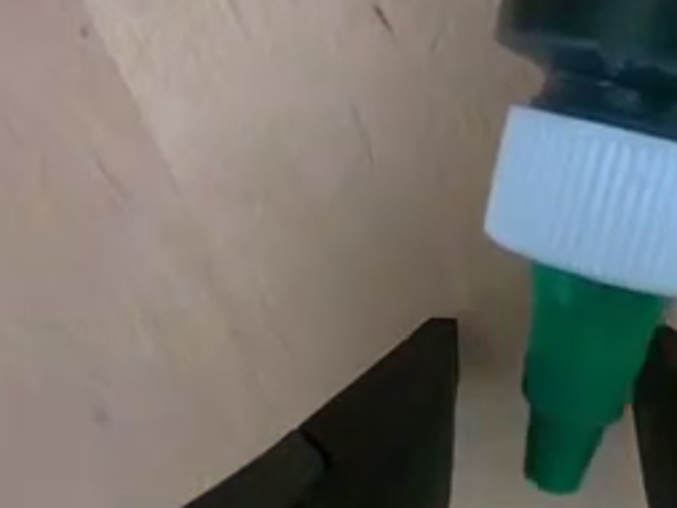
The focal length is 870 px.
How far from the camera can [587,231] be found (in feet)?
0.25

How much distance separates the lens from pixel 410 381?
0.09 meters

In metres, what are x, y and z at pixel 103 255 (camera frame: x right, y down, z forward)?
(-0.031, 0.000, 0.122)

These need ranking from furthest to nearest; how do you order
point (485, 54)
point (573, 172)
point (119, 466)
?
1. point (119, 466)
2. point (485, 54)
3. point (573, 172)

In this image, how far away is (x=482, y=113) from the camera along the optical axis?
4.24 inches

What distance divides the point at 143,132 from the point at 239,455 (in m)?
0.04

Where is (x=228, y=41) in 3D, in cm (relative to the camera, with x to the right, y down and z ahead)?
(-1.4, -2.8, 11.4)

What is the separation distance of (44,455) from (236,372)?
0.03 metres

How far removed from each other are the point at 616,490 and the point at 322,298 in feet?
0.15

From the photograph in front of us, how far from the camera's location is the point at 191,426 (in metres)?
0.12

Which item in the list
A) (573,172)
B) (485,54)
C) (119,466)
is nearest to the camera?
(573,172)

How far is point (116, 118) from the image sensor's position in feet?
0.39

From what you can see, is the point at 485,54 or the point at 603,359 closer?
the point at 603,359

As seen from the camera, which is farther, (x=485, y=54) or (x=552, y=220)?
(x=485, y=54)

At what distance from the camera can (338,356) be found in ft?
0.38

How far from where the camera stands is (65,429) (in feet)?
0.42

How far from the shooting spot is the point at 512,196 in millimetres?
82

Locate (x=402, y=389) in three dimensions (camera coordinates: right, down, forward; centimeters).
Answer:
(0.6, 1.3, 8.4)

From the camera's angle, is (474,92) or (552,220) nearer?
(552,220)

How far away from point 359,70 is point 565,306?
0.141ft

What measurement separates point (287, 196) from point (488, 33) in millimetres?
33

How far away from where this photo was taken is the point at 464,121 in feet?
0.35

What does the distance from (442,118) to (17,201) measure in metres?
0.06
